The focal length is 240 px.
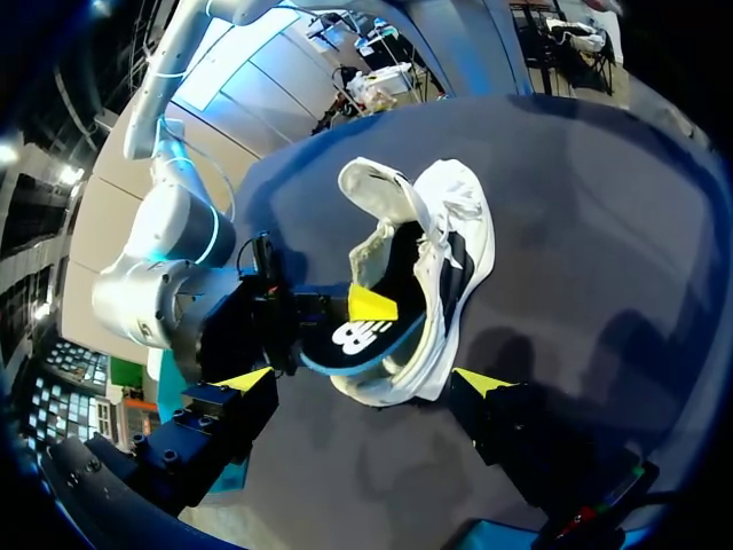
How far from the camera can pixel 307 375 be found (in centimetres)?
34.8

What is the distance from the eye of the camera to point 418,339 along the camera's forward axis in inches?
7.52

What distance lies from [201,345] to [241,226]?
26.97 inches

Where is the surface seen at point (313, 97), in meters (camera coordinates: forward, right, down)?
(2.084, -0.566, -2.028)

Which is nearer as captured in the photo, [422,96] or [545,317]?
[545,317]

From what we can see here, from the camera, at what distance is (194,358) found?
114 mm

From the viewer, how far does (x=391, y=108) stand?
179.2 cm

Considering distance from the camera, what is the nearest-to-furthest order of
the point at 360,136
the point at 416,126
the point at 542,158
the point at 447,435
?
the point at 447,435 → the point at 542,158 → the point at 416,126 → the point at 360,136

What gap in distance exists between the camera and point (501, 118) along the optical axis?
28.8 cm

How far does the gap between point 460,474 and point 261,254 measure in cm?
29.2

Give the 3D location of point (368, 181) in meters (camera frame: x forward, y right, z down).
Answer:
(0.174, 0.003, -0.076)

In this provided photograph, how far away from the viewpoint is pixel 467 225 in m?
0.222

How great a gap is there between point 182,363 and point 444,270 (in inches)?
8.21

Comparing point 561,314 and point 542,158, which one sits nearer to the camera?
point 561,314

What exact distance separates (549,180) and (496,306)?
0.184 meters

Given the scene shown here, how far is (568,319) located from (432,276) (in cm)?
16.3

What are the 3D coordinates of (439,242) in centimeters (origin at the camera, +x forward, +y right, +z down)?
(19.1, 6.1, -3.2)

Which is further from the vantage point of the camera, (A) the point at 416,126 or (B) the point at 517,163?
(A) the point at 416,126

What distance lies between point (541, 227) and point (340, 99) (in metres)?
2.848

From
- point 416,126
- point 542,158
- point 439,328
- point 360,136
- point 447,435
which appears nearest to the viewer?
point 439,328

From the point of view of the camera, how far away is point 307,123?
2.160 metres

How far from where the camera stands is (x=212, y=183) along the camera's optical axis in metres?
1.615

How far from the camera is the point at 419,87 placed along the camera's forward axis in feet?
5.444
